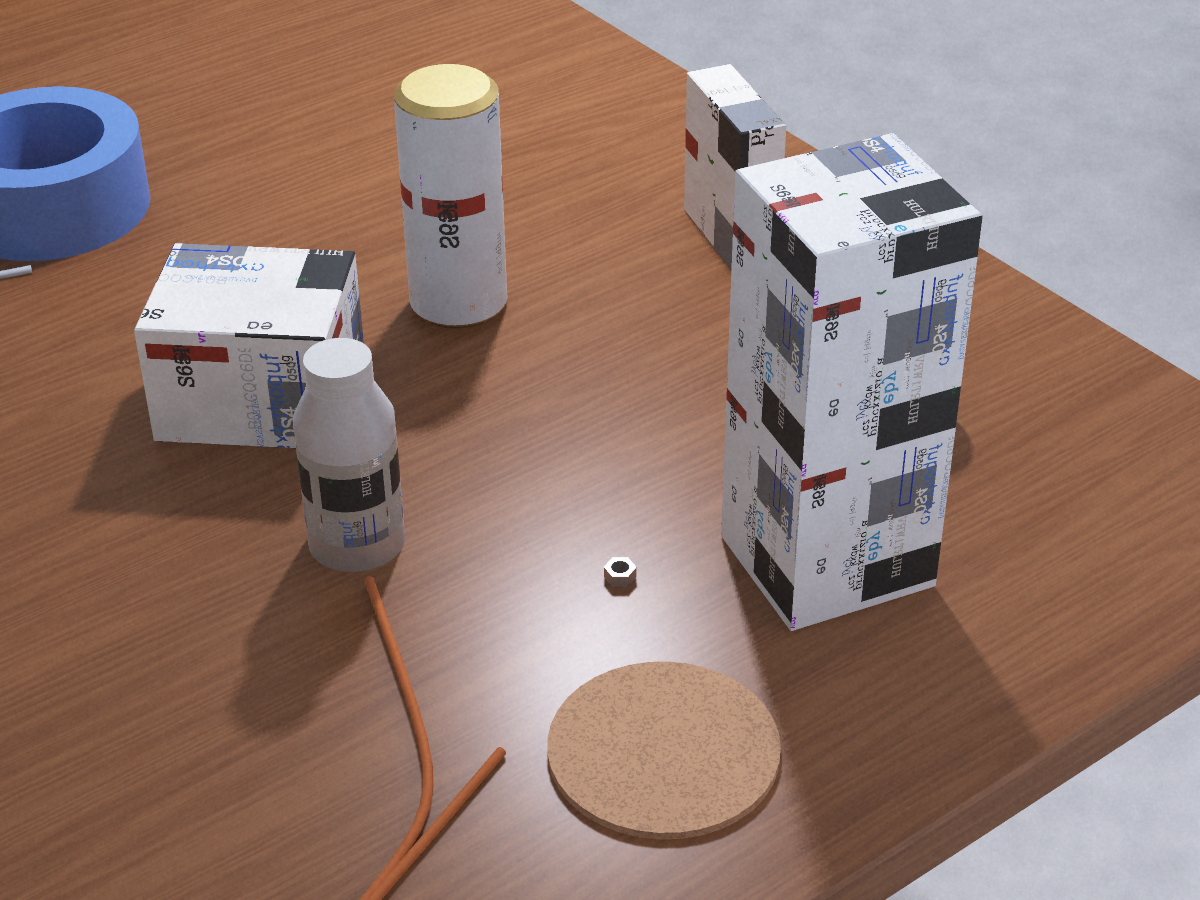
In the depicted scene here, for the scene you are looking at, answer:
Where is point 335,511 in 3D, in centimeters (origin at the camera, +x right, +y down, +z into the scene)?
(-12.0, 2.8, 93.3)

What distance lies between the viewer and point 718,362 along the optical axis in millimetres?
1082

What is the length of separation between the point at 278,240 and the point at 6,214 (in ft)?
0.491

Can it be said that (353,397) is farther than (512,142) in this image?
No

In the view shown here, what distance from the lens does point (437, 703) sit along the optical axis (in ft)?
2.915

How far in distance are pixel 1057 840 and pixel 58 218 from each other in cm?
97.8

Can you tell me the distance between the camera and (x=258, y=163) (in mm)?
1244

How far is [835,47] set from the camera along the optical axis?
2778 mm

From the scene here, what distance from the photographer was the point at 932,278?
0.829 metres

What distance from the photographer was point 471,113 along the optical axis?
1.027 metres

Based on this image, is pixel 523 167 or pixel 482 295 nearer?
pixel 482 295

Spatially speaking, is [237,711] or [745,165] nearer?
[237,711]

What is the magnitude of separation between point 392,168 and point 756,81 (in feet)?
5.038

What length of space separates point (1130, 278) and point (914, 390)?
155.7 cm

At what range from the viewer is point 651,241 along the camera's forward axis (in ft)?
3.850

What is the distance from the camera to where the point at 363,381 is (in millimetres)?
904

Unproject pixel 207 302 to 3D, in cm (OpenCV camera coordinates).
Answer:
(-19.1, -7.2, 100.6)

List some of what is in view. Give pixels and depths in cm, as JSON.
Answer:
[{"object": "can", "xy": [452, 194], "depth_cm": 105.1}, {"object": "box", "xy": [844, 374], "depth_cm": 84.1}]
